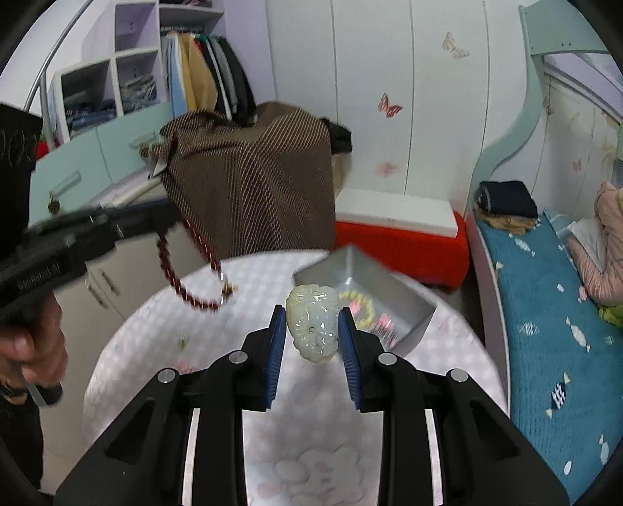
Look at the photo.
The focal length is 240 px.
Say the depth of the spot at <373, 264>.
I'd estimate 291 mm.

Estimate the distance between the camera and the spot at <367, 202>.
Somewhere near 1223 mm.

How much distance lies between the spot at <226, 306> and the spot at <384, 336>, point to point?
~228 mm

Work out how much farther the spot at <343, 225> lies from the camera than the spot at <226, 306> does.
Just about 813 mm.

Distance from camera: which is greater, the spot at <384, 336> or the spot at <305, 81>?
The spot at <305, 81> is the farther one.

